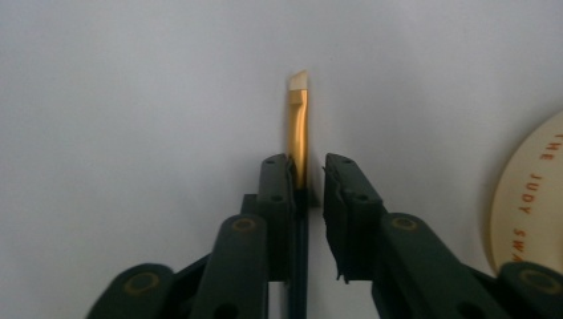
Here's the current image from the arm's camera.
From where the camera sits, does the spot at pixel 270,196 lie nearer than the spot at pixel 117,225?
=> yep
What is the direct line distance between the slim brush at 298,125 and the spot at pixel 270,196? Answer in a sentence.
=> They're about 3.9 cm apart.
What's the as-the-crow-flies distance from the spot at pixel 227,239 to the spot at pixel 117,225? Tell me briefly.
=> Roughly 6.7 cm in a straight line.
Can you tell how far the slim brush at 298,125 is from the camera? Tell me briefly.
=> About 10.4 cm.
Any idea how far the spot at pixel 300,204 is from the spot at pixel 420,165? Tell me briefly.
=> 5.9 cm or so.
quick q: the spot at pixel 227,239 under 10 cm from the cam?
=> yep
How far away does the spot at pixel 420,165 sit from the point where this was shot? Tell me briefly.
=> Roughly 12.1 cm from the viewpoint.
Any idea how far the spot at pixel 171,41 is from the spot at pixel 193,243? Answer in a sentence.
=> They're about 7.5 cm apart.
